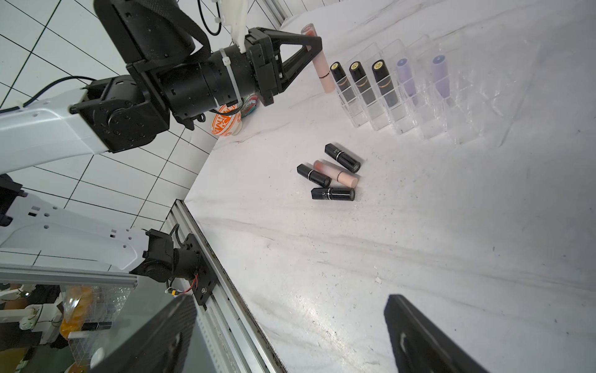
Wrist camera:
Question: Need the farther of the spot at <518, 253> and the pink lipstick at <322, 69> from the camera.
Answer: the pink lipstick at <322, 69>

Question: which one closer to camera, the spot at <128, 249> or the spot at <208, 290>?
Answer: The closer one is the spot at <128, 249>.

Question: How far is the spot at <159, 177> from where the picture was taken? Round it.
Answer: Estimated at 28 in.

